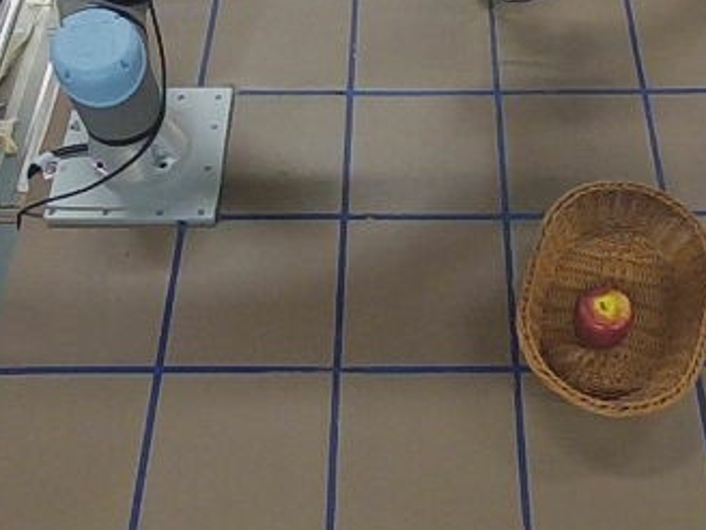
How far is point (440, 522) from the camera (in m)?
0.97
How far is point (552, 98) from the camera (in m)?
1.30
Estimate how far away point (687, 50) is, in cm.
134.7
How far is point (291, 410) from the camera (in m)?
1.04
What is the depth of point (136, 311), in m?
1.11
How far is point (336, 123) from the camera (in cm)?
126.7
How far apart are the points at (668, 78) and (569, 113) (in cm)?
18.4
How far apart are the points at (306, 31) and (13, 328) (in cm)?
66.6
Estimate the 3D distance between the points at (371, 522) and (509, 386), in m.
0.25
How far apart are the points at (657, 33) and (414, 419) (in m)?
0.79
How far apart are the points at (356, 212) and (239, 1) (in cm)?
49.5
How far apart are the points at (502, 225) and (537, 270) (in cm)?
13.0
